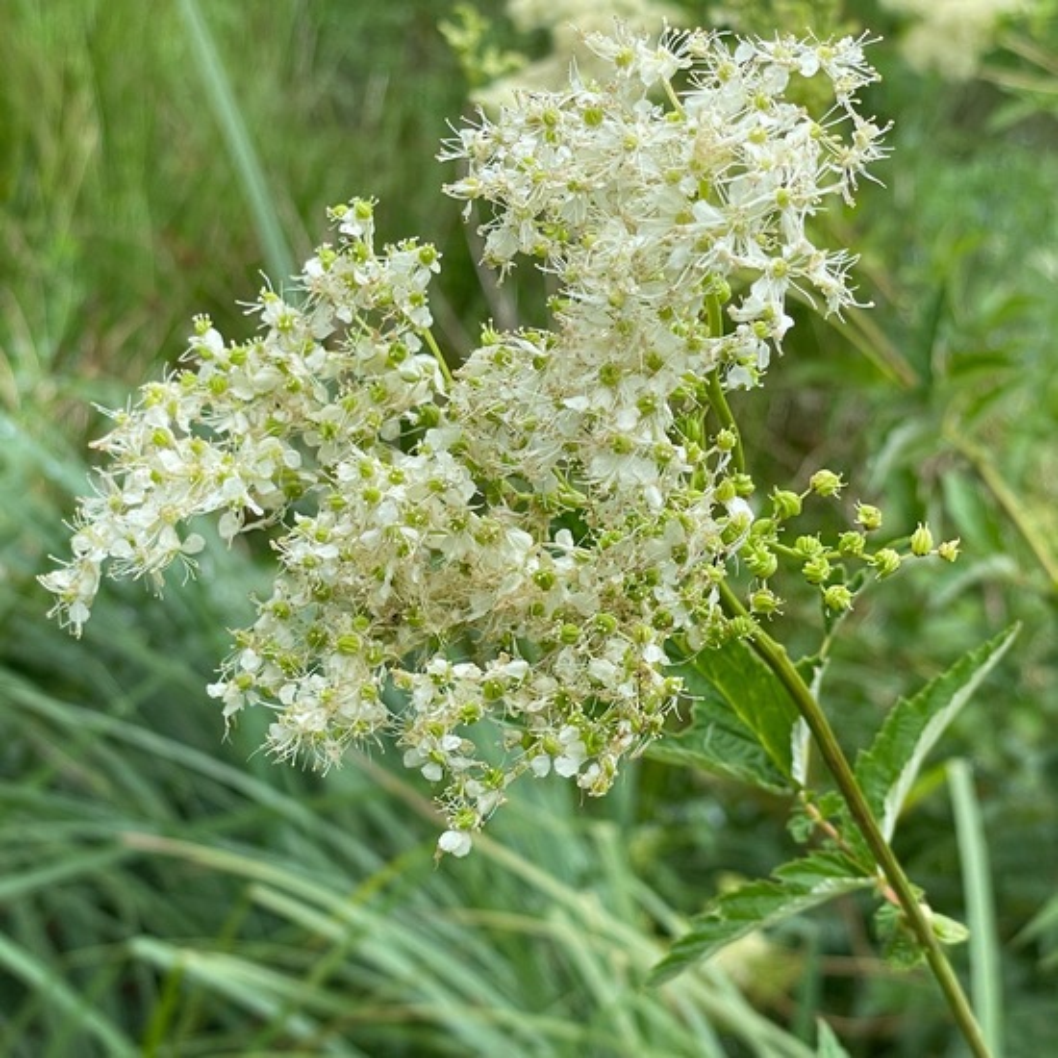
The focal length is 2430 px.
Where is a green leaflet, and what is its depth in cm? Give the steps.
Position in the image: (762, 906)
Edges: (651, 974), (853, 862)
Size in the image = √((853 − 651)² + (974 − 862)²) = 231 px
Physical size ≈ 3.2 cm
Depth = focal length × physical size ÷ size in the image = 2430 × 3.2 ÷ 231 = 33.7 cm
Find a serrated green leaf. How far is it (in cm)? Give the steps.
Position in the image: (920, 730)
Edges: (868, 803), (1014, 626)
Size in the image = √((1014 − 868)² + (803 − 626)²) = 229 px
Physical size ≈ 3.2 cm
Depth = focal length × physical size ÷ size in the image = 2430 × 3.2 ÷ 229 = 34.0 cm
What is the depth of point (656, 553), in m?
0.30
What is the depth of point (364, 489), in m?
0.30
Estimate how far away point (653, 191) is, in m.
0.30
